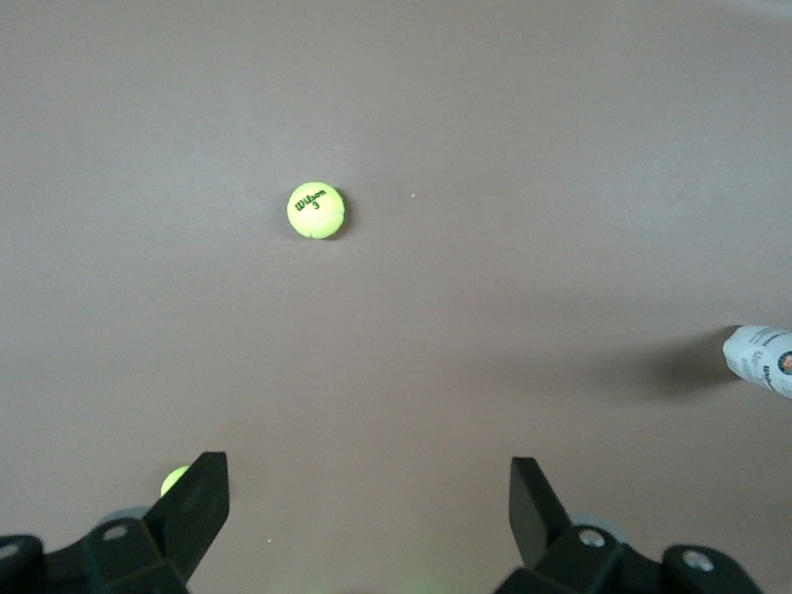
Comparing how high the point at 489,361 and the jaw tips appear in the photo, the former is higher.
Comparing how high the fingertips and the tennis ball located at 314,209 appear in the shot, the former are lower.
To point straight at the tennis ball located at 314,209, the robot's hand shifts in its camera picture up.
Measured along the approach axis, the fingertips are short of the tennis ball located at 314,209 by 16.3 in.
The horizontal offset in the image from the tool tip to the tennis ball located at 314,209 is 3.6 in left.
